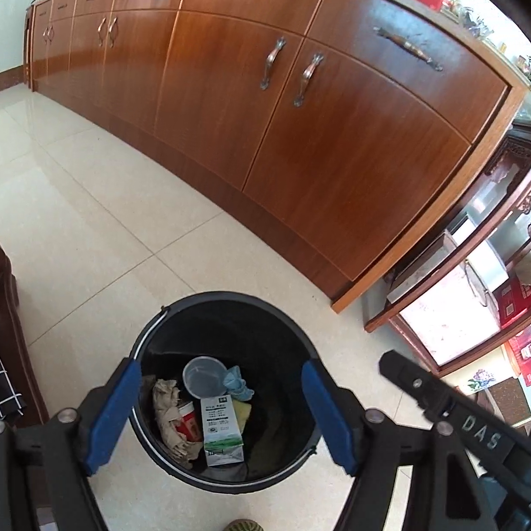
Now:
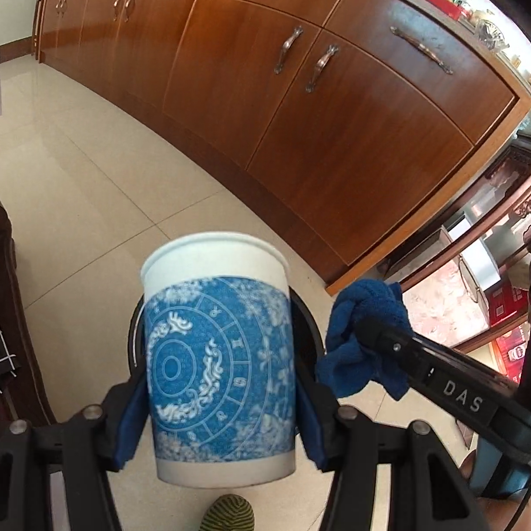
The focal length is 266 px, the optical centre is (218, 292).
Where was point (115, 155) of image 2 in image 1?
[110, 183]
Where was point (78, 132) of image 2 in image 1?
[73, 161]
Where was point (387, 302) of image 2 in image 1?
moved
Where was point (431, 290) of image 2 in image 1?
[438, 298]
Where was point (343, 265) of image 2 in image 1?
[347, 281]
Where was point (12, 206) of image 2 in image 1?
[11, 241]
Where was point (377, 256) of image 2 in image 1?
[381, 269]
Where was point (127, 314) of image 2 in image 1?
[129, 346]
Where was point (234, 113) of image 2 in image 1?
[225, 133]
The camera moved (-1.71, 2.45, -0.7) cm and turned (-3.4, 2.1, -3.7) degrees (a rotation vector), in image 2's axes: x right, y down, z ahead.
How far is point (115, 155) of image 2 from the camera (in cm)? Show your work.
In image 1: (110, 183)
Lens distortion: too large to triangulate
Depth by eye ≈ 72.5 cm
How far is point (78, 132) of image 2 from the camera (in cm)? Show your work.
In image 1: (73, 161)
Lens distortion: too large to triangulate
Depth by eye ≈ 73.8 cm
